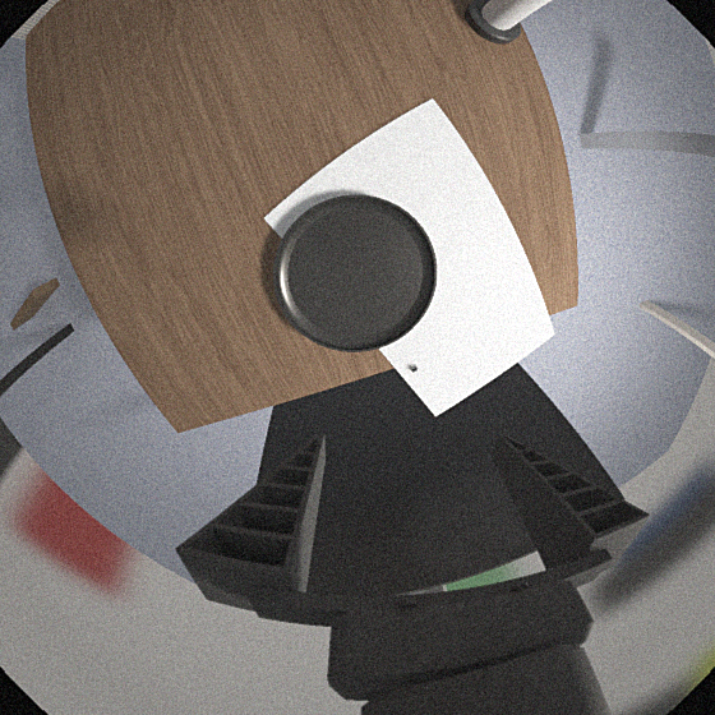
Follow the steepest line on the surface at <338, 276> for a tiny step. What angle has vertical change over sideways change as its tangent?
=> ~0 degrees
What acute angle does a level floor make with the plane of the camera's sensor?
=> ~31 degrees
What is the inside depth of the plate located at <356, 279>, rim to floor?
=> ~1.4 cm
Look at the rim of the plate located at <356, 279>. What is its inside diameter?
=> ~22.7 cm
